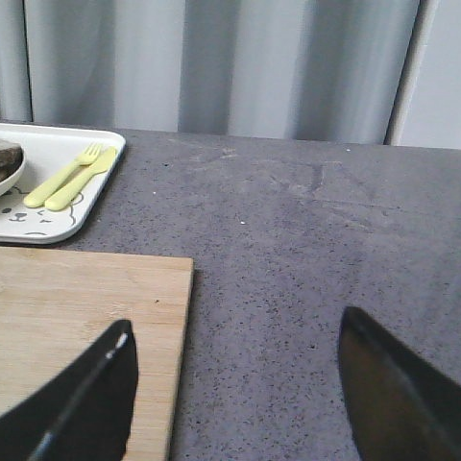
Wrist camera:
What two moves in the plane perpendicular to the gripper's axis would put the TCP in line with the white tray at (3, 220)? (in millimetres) 239mm to the left / 100mm down
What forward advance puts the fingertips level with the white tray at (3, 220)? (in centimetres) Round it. 35cm
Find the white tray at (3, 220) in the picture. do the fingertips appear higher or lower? lower
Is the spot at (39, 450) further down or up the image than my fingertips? down
